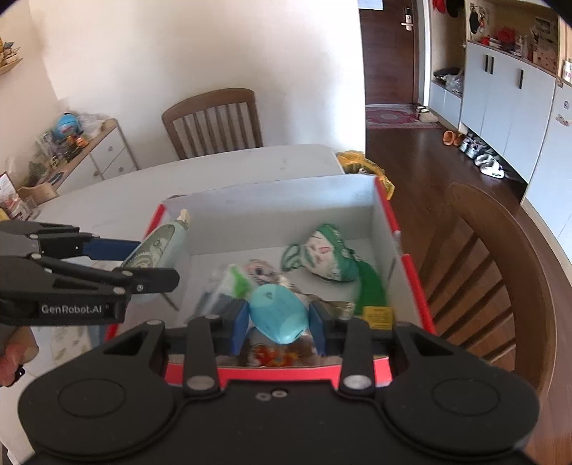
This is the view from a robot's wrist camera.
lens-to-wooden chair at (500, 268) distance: 31.7 cm
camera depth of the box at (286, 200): 31.5 cm
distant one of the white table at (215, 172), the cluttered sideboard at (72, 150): The cluttered sideboard
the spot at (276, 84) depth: 103.2 cm
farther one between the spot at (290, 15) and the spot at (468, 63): The spot at (468, 63)
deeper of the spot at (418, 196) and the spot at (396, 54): The spot at (396, 54)
